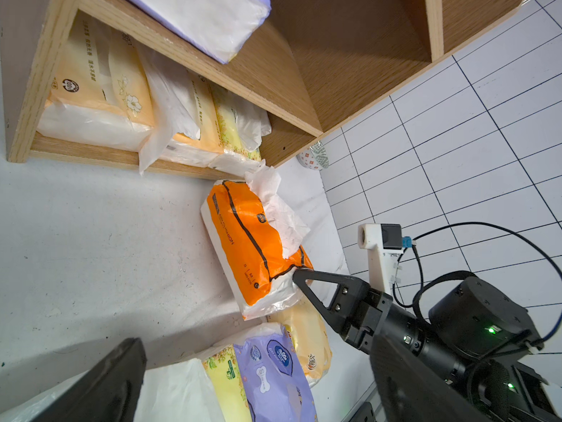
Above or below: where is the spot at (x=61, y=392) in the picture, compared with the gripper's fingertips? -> Below.
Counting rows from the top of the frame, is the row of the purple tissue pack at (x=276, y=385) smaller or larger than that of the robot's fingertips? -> Larger.
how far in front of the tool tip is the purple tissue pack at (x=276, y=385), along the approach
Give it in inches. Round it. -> 4 in.
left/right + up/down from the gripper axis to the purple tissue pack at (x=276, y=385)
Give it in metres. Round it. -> 0.03 m right / 0.19 m down.
